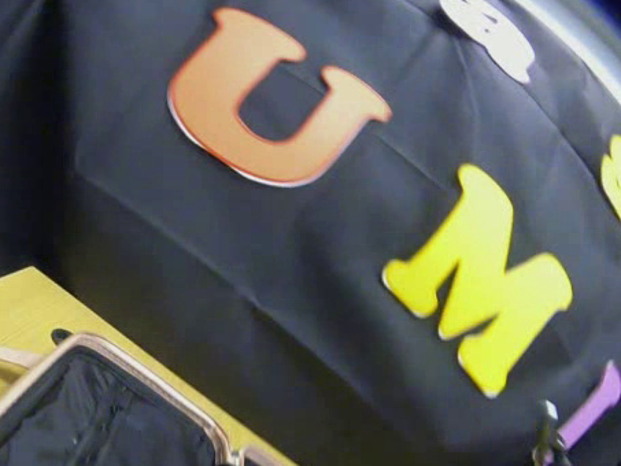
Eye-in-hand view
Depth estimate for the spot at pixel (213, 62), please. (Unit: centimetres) 59.4 cm
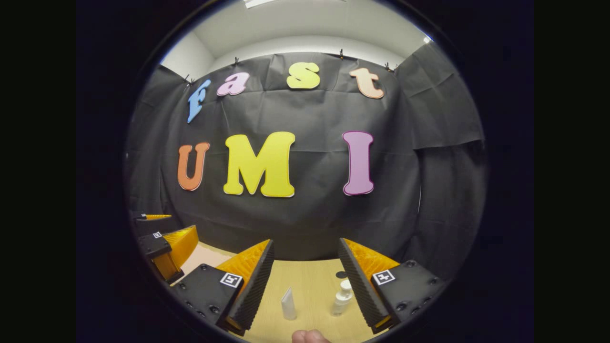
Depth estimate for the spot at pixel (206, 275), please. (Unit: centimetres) 6.3 cm
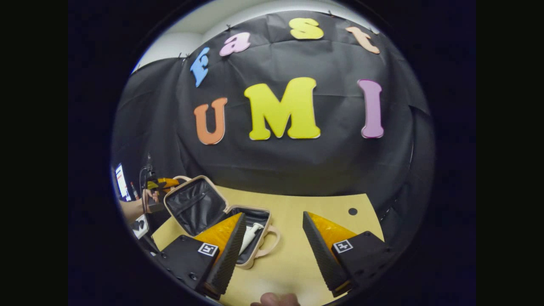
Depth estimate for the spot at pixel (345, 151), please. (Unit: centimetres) 61.6 cm
